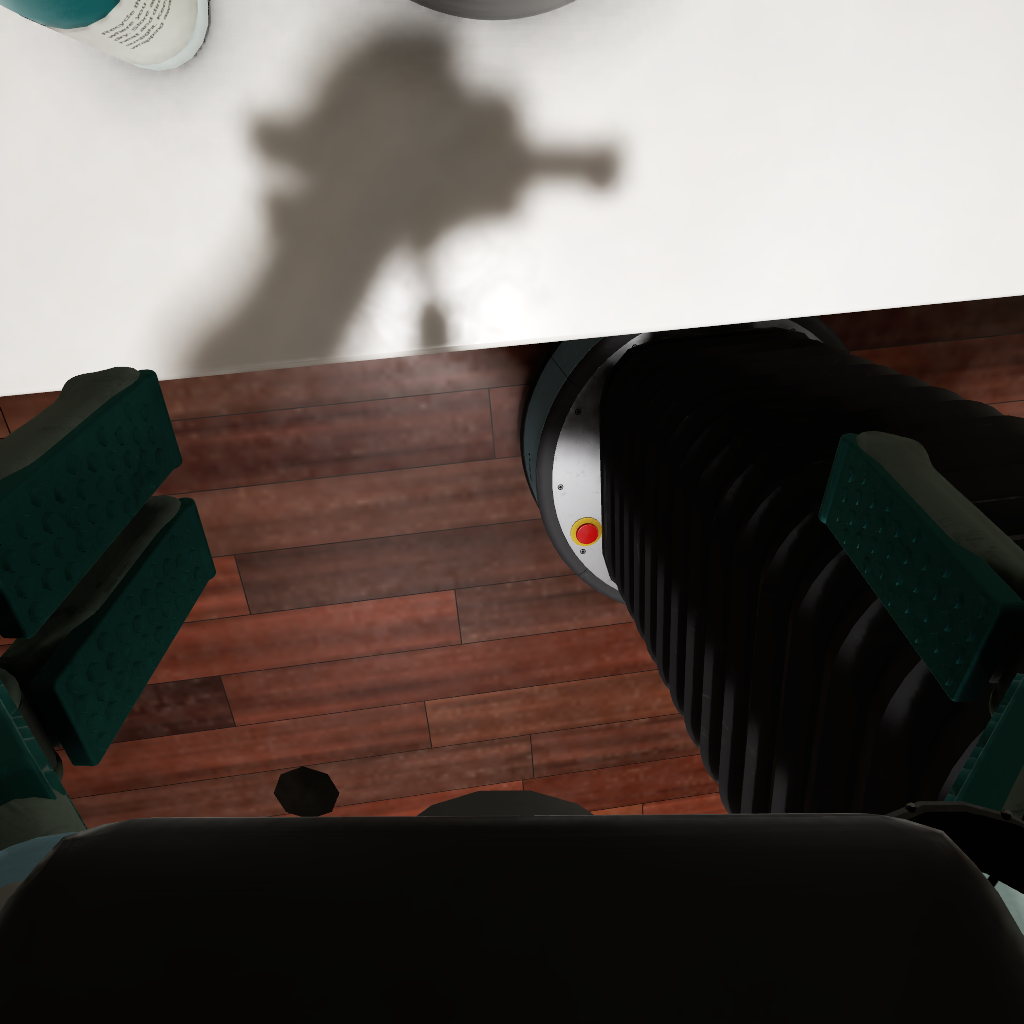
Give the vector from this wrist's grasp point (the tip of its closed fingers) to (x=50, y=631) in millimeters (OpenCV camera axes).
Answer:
(-67, 24, -30)

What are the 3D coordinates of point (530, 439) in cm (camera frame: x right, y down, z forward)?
(2.8, -11.0, 106.6)

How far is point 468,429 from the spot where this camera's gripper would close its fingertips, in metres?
1.082

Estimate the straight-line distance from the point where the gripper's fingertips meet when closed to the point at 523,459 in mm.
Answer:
1019

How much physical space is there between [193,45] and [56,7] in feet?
0.329

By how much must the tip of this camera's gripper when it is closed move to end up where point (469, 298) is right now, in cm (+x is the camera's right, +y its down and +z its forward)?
(-2.2, -10.8, 24.4)

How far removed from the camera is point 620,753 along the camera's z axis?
5.100 ft

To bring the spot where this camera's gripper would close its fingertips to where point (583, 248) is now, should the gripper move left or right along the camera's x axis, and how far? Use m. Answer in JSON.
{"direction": "right", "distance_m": 0.039}

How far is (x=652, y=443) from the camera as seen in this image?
74.9 cm

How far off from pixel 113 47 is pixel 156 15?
2.1cm

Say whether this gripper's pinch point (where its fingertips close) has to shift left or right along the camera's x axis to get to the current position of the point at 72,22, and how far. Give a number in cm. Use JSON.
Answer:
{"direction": "left", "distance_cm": 14.3}

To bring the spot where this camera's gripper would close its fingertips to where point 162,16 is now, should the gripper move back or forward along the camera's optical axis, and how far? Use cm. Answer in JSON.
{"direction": "forward", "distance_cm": 13.2}

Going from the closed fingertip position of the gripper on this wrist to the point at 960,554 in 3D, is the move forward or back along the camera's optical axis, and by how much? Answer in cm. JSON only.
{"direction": "back", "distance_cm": 3.6}

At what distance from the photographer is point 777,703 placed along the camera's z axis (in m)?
0.518

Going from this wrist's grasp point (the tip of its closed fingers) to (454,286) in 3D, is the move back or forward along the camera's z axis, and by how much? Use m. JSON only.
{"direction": "forward", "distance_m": 0.241}

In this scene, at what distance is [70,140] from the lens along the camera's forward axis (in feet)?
1.072

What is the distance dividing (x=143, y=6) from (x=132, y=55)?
1.54 inches

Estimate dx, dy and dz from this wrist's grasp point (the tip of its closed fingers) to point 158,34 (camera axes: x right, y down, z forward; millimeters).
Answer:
(-137, -179, 139)

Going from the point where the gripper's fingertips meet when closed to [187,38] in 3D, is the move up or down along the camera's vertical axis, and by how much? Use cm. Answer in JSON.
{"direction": "up", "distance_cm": 19.3}

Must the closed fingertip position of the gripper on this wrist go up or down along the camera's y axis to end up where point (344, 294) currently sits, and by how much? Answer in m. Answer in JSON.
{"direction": "up", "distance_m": 0.108}
